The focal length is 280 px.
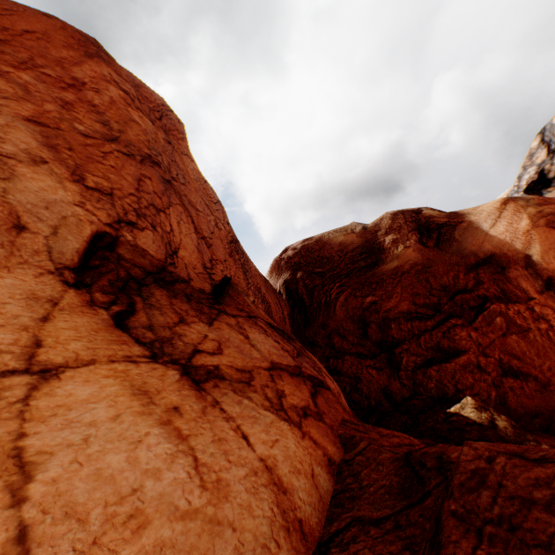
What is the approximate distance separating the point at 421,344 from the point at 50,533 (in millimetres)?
12879

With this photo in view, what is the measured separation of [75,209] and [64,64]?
5.21m

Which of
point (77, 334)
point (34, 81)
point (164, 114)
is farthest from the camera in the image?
point (164, 114)

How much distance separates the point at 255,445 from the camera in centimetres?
332

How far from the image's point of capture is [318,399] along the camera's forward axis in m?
5.15

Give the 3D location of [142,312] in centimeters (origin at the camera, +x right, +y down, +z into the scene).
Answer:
(-220, 57, 458)

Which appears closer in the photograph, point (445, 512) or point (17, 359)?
point (445, 512)

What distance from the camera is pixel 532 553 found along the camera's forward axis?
158 centimetres

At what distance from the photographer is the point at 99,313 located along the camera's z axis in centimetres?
407

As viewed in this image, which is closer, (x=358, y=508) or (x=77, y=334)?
(x=358, y=508)

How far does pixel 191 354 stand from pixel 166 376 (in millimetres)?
652

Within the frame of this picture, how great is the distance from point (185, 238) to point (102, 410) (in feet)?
17.2

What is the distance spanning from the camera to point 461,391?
1146 cm

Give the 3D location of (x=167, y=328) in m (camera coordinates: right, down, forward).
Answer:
(-1.76, 0.81, 4.52)

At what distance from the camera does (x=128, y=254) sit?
536 cm

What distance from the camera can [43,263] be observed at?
3.95 m

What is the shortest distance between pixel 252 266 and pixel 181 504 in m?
10.6

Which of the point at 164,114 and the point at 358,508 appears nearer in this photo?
the point at 358,508

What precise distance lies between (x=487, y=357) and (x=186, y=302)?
38.8 feet

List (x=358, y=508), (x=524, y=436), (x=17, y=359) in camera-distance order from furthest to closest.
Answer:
(x=524, y=436) → (x=358, y=508) → (x=17, y=359)

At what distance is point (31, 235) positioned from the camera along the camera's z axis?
3.99 metres

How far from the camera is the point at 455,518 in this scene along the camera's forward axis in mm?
1962

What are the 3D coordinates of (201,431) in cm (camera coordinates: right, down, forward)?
(-85, 170, 313)
